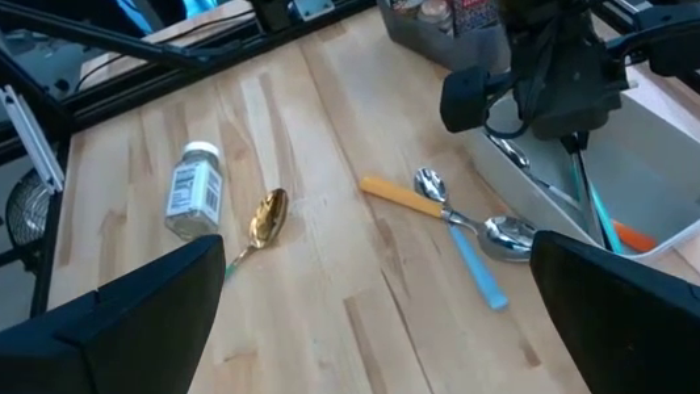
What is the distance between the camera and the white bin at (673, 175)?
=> 36.3 centimeters
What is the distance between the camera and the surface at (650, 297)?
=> 7.2 centimeters
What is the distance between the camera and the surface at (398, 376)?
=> 35.1 centimeters
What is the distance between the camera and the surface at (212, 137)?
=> 56.4 centimeters
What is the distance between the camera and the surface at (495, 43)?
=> 45.3 centimeters
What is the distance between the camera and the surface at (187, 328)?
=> 8.7 centimeters
